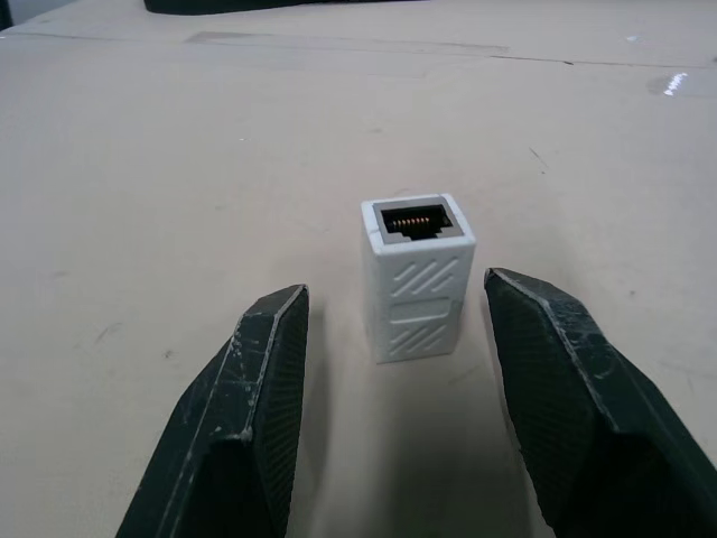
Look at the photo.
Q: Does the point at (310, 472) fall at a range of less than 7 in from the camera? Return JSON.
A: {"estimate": true}
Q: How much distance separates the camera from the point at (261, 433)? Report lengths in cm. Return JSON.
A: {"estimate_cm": 6.1}
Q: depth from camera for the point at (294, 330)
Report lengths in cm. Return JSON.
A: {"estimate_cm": 8.9}
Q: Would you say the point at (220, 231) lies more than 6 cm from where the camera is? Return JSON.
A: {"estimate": true}
